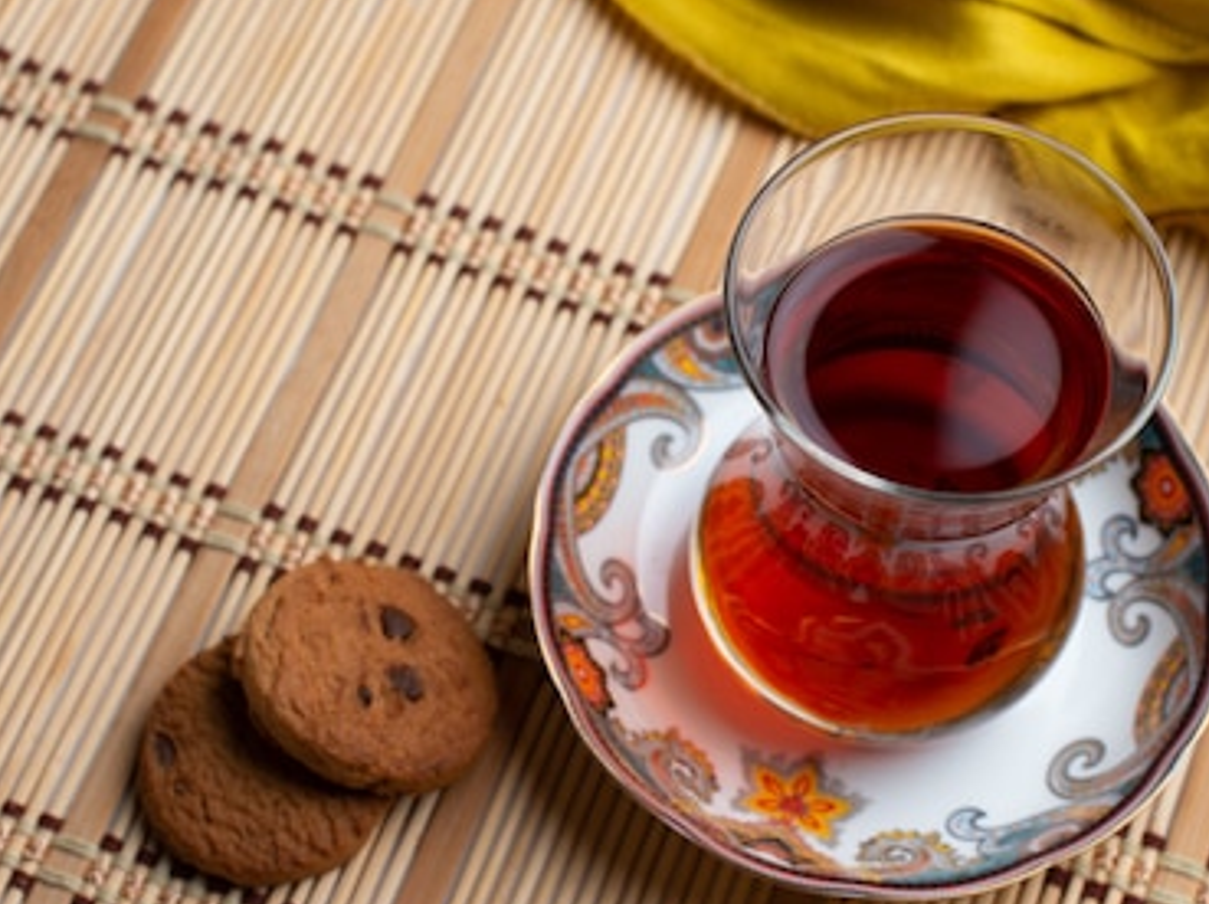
**What depth would a depth sensor at the camera report for the glass rim near (974, 129)? Tell me briefly.**
Roughly 55.4 cm.

**Check whether the distance from the camera to the floral patterned saucer near (824, 777) is below 30 cm. True or false?**
false

**Does the gap between the lens and the chocolate chip cookie near (368, 676) exceed 38 cm? True or false?**
true

**Estimate depth: the glass of tea near (922, 417). Tell me briefly.**
Approximately 55.2 cm.

